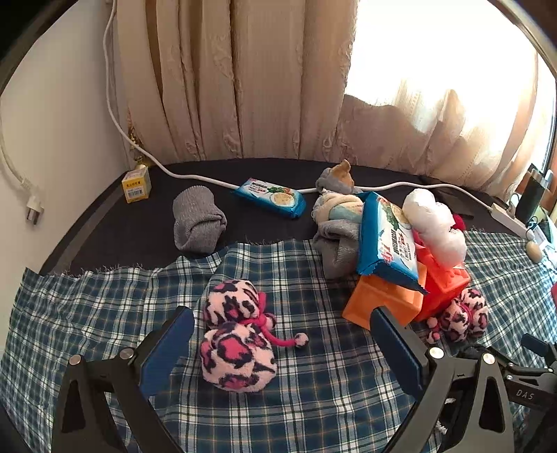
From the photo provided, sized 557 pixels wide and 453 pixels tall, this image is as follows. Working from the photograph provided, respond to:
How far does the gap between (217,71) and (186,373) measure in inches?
17.55

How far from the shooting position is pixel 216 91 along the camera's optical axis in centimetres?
31.7

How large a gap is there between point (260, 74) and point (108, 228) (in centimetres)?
36.9

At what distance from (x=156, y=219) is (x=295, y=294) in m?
0.231

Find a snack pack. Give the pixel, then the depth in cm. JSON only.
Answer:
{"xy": [270, 198], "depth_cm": 28.5}

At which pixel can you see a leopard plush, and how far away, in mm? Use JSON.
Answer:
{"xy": [237, 345], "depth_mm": 119}

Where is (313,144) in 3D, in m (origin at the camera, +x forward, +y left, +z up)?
(0.411, -0.066, 0.212)

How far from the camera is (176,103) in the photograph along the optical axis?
323 mm

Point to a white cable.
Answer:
(195, 176)

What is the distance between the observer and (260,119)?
1.210 feet

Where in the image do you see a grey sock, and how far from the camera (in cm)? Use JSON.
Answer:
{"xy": [197, 223], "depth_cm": 20.4}

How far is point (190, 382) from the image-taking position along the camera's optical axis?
129 mm

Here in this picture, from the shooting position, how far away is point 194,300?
0.183m

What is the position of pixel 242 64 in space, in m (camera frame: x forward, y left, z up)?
(0.277, 0.070, 0.323)

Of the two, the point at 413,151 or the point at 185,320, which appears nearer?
the point at 185,320

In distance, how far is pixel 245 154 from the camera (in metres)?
0.431

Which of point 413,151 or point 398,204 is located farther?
point 413,151

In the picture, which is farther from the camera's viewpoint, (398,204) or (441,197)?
(441,197)

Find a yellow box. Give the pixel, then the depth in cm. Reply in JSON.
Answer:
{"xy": [136, 183], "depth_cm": 29.8}

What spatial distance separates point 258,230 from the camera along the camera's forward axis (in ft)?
0.865

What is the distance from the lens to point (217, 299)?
0.486 feet

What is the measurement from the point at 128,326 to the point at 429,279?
0.278 m

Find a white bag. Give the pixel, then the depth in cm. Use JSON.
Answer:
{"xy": [433, 227], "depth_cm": 14.3}
